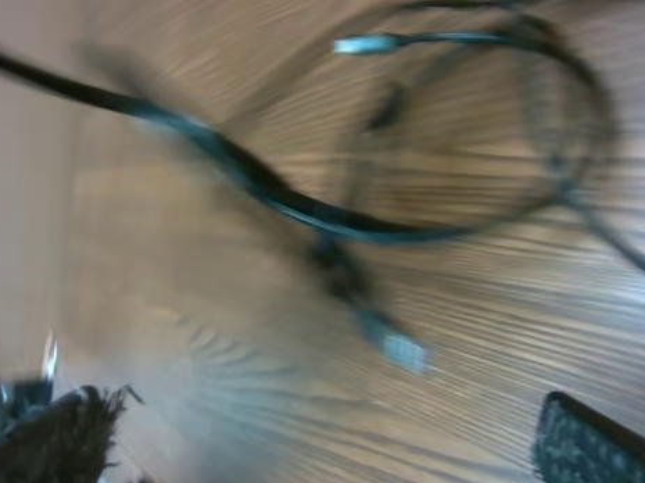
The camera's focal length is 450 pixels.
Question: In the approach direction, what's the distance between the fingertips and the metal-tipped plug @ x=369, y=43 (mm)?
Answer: about 272mm

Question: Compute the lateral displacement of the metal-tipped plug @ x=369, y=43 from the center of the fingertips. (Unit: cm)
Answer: right: 2.6cm

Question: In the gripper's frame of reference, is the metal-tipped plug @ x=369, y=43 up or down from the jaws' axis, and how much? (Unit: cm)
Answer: up: 7.1cm

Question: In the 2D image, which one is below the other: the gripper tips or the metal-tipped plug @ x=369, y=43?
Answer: the gripper tips

